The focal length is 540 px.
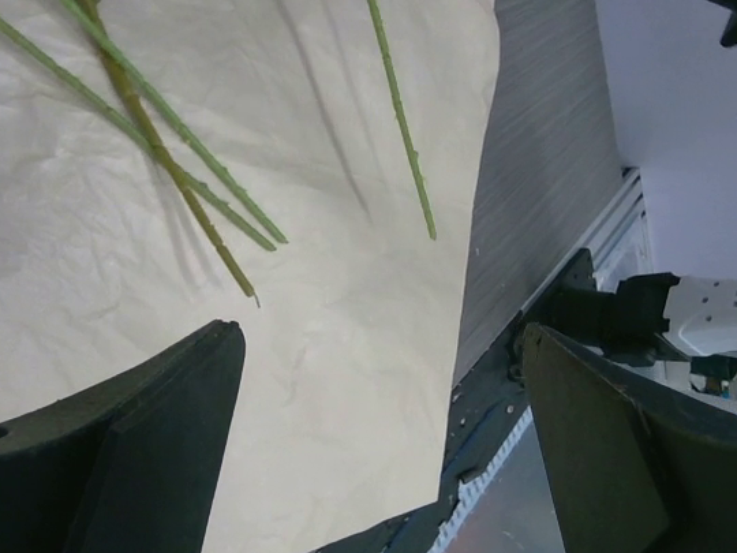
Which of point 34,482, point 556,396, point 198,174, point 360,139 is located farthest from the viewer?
point 360,139

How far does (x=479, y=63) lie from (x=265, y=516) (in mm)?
395

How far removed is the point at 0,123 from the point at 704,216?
2.734ft

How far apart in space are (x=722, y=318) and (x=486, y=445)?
9.72 inches

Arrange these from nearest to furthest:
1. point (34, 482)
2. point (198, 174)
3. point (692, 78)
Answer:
point (34, 482) → point (198, 174) → point (692, 78)

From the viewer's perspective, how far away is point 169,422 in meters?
0.099

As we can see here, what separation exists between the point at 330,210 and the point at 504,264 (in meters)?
0.233

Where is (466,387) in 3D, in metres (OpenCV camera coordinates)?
(0.093, 0.105, 0.507)

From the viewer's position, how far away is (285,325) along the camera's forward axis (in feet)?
1.170

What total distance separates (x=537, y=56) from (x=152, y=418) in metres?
0.568

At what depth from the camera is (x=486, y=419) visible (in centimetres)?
53.5

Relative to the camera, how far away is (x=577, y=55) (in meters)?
0.615

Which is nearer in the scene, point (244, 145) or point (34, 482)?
point (34, 482)

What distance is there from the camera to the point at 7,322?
0.247m

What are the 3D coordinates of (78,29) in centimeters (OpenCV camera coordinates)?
(-13.9, -11.8, 25.7)

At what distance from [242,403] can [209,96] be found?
18.4cm

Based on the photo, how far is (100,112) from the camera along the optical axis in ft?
0.876

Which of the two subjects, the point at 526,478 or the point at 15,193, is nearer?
the point at 15,193

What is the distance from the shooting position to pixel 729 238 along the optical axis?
750 millimetres

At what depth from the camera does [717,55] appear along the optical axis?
2.048 ft

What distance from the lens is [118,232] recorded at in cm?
27.7

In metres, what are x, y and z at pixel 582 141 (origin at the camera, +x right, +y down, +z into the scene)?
(0.261, -0.165, 0.638)

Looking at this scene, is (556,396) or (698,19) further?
(698,19)
